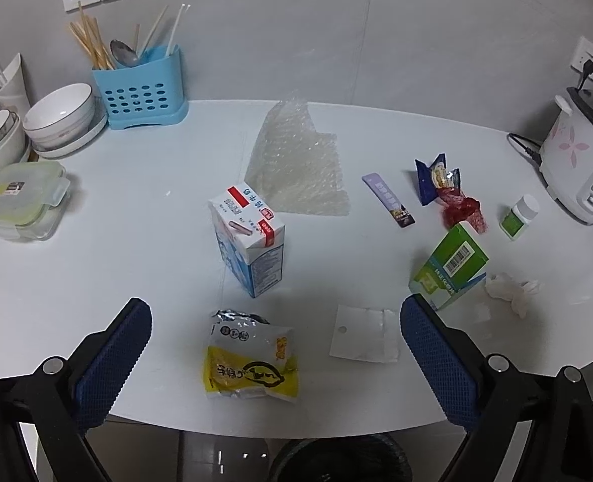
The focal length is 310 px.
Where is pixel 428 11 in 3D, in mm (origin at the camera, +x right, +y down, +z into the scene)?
(240, -388, 390)

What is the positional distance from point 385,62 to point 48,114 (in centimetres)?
66.5

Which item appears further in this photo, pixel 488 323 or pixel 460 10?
pixel 460 10

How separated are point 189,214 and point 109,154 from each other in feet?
0.730

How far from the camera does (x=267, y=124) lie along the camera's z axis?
1.669 ft

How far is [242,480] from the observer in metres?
0.829

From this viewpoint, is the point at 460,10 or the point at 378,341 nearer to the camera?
the point at 378,341

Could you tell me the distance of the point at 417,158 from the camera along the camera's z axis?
499mm

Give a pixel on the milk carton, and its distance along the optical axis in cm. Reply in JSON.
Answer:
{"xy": [249, 239], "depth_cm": 25.2}

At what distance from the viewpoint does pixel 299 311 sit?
33.4cm

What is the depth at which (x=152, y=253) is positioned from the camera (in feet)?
1.167

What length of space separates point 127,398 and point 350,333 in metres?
0.249

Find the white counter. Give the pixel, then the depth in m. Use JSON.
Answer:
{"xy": [75, 239], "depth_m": 0.353}

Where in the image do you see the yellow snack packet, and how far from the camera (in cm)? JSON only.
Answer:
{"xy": [249, 367], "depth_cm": 28.5}

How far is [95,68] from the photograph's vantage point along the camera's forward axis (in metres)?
0.392

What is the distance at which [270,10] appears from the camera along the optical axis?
40.5 cm

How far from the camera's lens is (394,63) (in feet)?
1.599

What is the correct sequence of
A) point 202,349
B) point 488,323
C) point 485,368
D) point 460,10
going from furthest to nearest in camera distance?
point 460,10 > point 488,323 > point 202,349 > point 485,368

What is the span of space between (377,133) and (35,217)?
0.569 m

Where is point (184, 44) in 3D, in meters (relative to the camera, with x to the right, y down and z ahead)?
(-0.195, -0.348, 0.444)
